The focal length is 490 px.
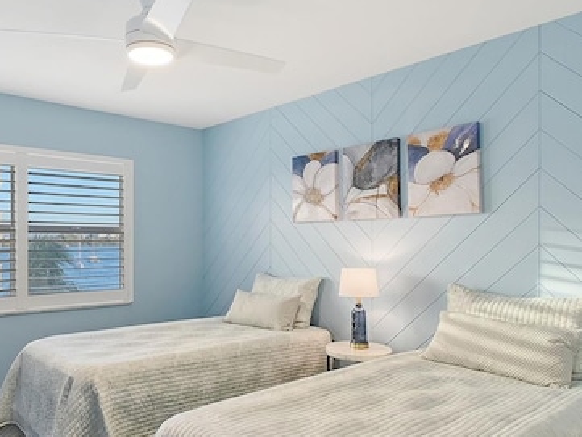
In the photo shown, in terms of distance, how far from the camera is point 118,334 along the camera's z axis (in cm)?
307

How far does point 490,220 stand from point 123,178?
288 centimetres

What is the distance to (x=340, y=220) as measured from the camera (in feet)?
12.3

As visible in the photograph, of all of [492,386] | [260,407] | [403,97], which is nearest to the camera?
[260,407]

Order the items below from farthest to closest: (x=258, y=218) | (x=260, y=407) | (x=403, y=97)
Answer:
(x=258, y=218), (x=403, y=97), (x=260, y=407)

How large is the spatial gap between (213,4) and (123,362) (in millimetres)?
1835

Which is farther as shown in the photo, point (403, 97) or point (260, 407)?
point (403, 97)

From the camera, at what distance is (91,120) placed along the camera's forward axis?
3981 mm

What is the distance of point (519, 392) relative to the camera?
226 cm

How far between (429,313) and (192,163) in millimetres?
2640

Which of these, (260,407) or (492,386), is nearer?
(260,407)

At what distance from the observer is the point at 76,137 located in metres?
3.88

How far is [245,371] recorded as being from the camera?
2876 mm

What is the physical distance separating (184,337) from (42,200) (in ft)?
5.55

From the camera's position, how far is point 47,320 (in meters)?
3.63

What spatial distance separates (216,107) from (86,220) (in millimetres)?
1471

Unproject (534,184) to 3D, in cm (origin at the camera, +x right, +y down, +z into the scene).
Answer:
(128, -18, 291)

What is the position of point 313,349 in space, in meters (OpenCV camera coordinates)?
(0.14, 0.90, 3.39)

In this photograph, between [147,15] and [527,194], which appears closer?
[147,15]

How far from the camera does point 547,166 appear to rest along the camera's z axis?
287 cm

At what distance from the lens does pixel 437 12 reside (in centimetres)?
266

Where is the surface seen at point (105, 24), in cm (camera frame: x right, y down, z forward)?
(-98, -102, 247)

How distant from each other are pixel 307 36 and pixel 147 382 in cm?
207
